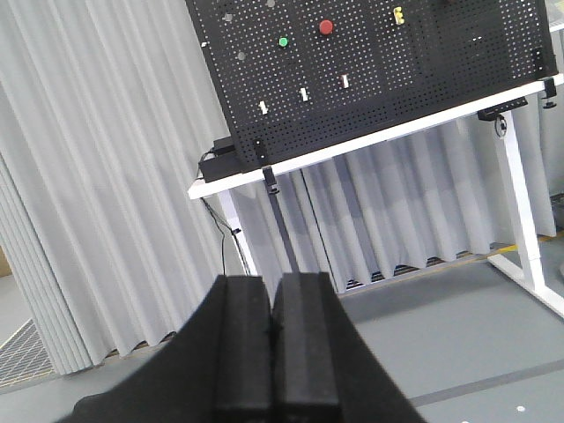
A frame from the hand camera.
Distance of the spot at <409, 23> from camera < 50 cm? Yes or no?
no

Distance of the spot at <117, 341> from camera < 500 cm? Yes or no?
yes

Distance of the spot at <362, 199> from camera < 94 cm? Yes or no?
no

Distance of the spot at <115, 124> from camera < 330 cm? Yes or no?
yes

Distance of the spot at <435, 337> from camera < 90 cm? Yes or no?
no

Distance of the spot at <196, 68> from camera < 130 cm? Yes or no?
no

